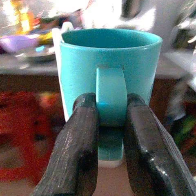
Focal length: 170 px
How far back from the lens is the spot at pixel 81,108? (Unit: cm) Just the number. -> 7.5
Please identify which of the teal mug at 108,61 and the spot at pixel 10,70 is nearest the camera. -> teal mug at 108,61
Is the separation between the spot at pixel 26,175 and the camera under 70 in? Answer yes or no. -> yes
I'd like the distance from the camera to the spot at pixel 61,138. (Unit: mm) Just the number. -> 62
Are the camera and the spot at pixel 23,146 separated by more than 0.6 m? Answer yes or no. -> yes
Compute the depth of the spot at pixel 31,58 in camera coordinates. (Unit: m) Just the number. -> 0.556
